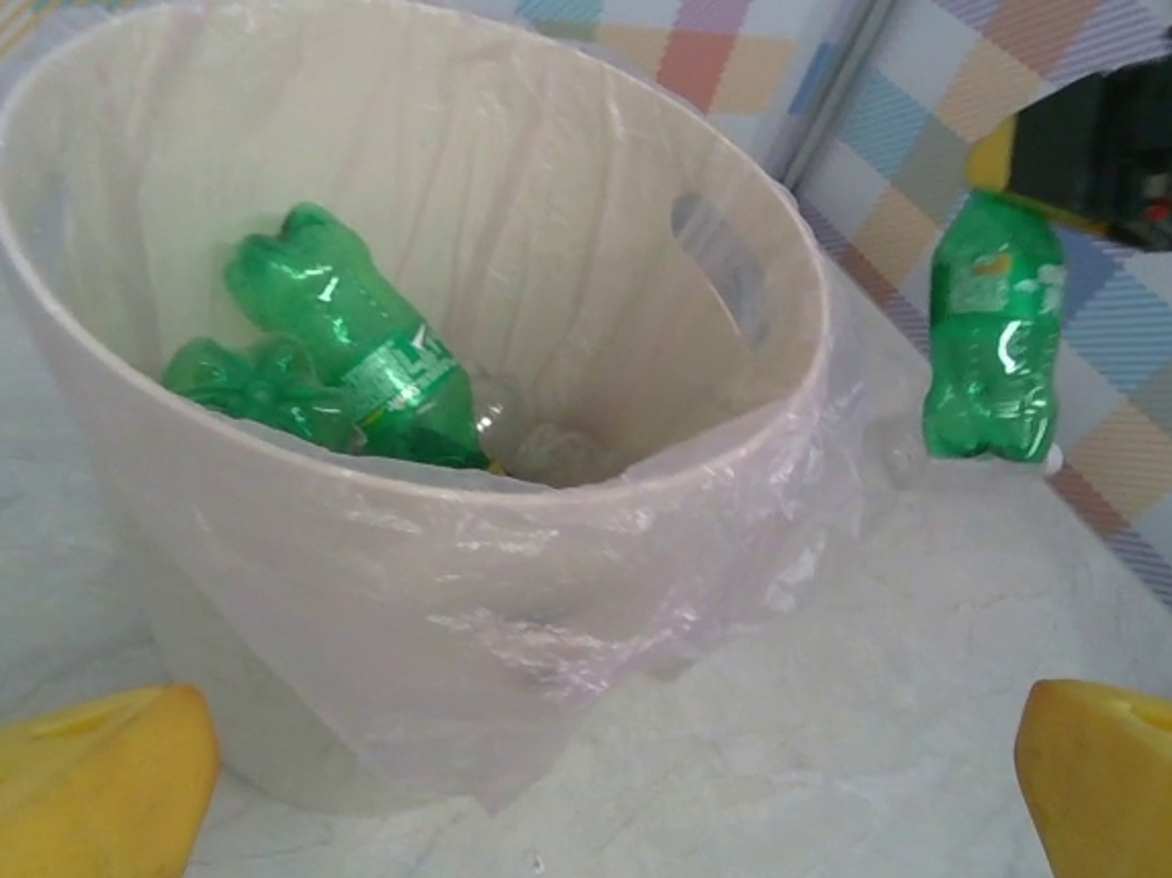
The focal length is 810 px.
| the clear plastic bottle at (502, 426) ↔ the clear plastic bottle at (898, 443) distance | 17.5 inches |
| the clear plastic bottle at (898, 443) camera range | 28.7 inches |
